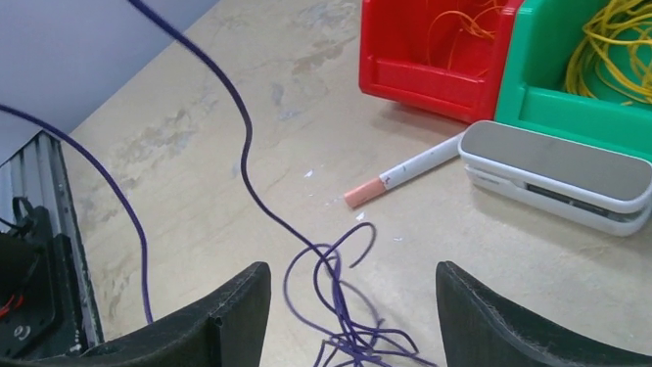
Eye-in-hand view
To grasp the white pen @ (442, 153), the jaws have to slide right.
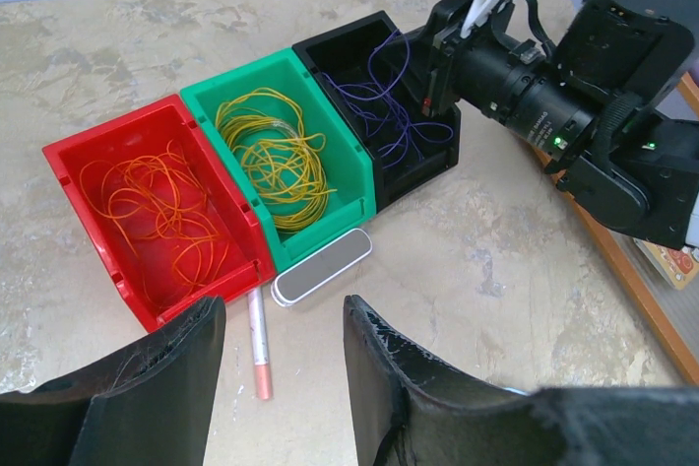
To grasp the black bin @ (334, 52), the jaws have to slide right.
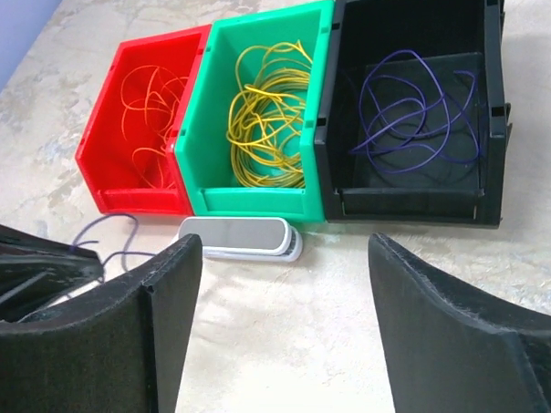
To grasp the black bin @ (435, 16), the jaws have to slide right.
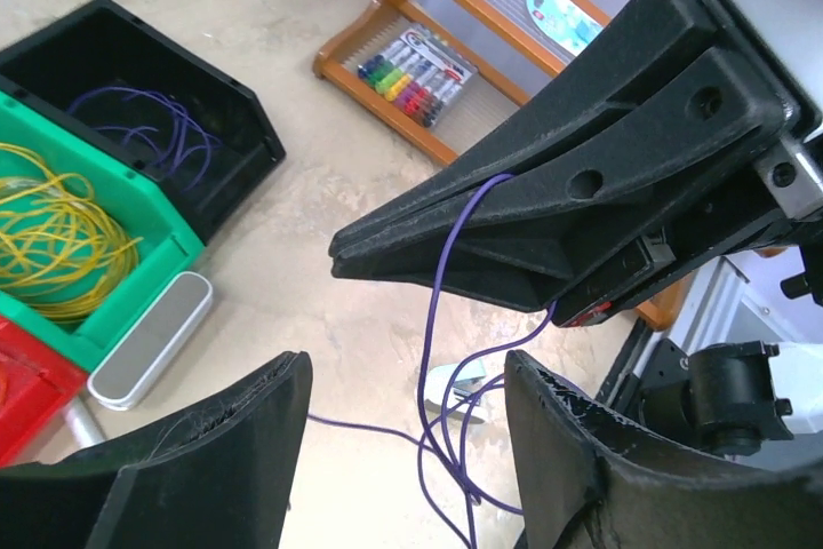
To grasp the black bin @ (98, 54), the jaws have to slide left.
